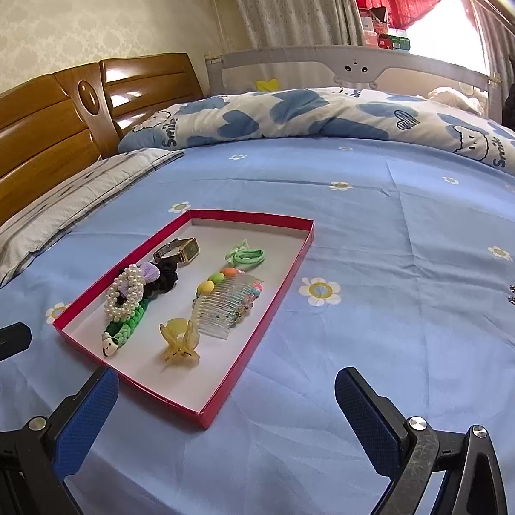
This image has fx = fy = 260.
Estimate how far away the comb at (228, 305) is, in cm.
27.3
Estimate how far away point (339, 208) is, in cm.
39.0
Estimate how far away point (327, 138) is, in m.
0.72
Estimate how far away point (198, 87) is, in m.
1.39
